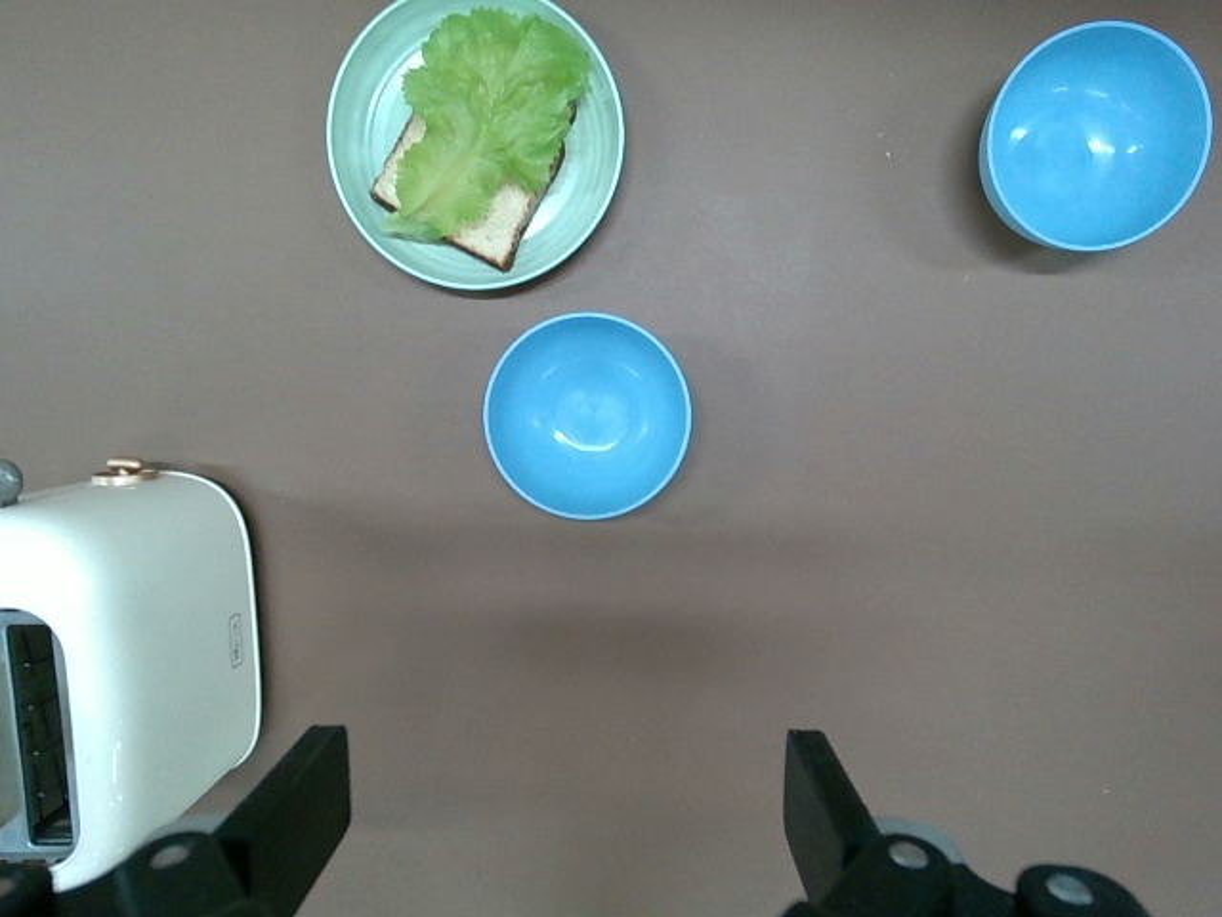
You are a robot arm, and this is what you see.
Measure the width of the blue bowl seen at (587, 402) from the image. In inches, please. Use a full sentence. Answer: Edge to edge, the blue bowl seen at (587, 402) spans 5.3 inches.
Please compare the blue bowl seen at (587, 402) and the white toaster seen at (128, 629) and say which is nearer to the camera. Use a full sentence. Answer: From the camera's viewpoint, the closer of the blue bowl seen at (587, 402) and the white toaster seen at (128, 629) is the white toaster.
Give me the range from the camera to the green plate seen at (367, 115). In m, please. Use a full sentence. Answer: From where the picture was taken, the green plate seen at (367, 115) is about 0.504 meters away.
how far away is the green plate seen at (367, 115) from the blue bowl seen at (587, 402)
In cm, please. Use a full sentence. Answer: A straight line from the blue bowl seen at (587, 402) to the green plate seen at (367, 115) would be 24.7 centimeters long.
